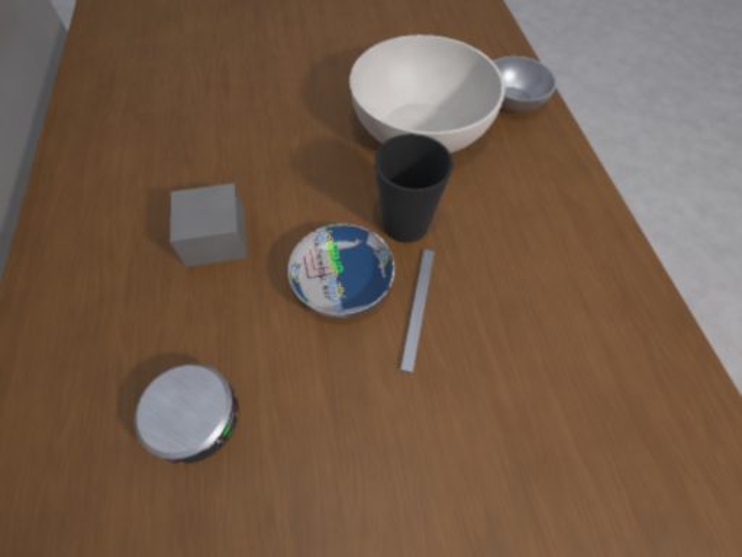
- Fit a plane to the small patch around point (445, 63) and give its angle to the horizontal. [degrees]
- 69 deg
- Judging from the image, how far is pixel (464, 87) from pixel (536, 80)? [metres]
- 0.118 meters
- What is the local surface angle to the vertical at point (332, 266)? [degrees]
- 90 deg
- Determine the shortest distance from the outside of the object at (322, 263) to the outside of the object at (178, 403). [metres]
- 0.104 meters
